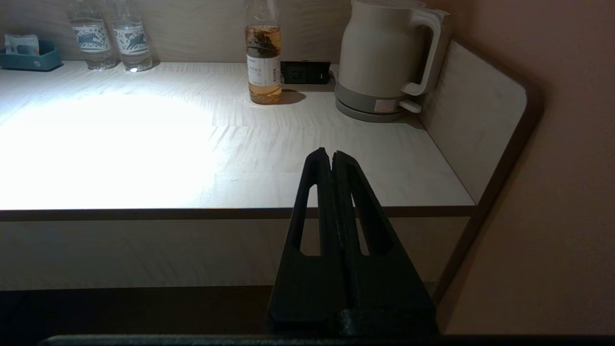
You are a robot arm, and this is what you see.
Looking at this photo, what's the depth of the spot at (191, 212)?
Answer:
15.0 inches
please estimate depth for the spot at (222, 129)
Answer:
20.6 inches
Depth of the spot at (399, 146) from the viewer?
Answer:
19.7 inches
Work out how far the spot at (206, 137) is from the spot at (399, 146).
Answer:
12.3 inches
the depth at the spot at (510, 138)?
Answer:
13.6 inches
Would you say the spot at (559, 88) or the spot at (26, 47) is farther from the camera?
Answer:
The spot at (26, 47)
Give the depth of the spot at (206, 137) relative to the camera.
Answer:
19.6 inches
In the actual world, the spot at (222, 129) is how far from the spot at (559, 88)?
Answer:
17.7 inches
